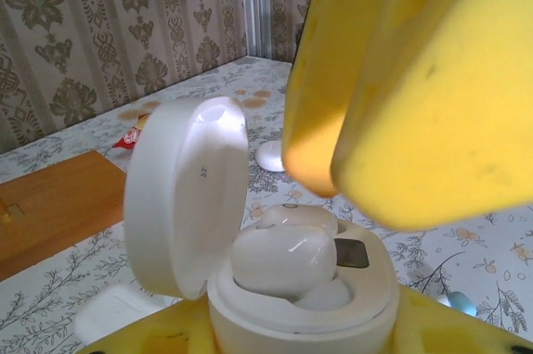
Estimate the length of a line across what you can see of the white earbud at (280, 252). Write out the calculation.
Real span ≈ 2.1 cm
Opposite edges: (236, 238), (336, 270)
Apparent span = √((336 - 236)² + (270 - 238)²) = 105 px
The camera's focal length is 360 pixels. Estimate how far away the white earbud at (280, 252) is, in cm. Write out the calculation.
Depth = focal length · real span / apparent span = 360 · 2.1 / 105 = 7.2 cm
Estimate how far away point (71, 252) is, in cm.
30.3
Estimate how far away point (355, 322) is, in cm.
5.9
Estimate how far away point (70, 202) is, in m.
0.331
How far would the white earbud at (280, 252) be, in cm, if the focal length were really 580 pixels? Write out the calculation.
Depth = focal length · real span / apparent span = 580 · 2.1 / 105 = 11.6 cm
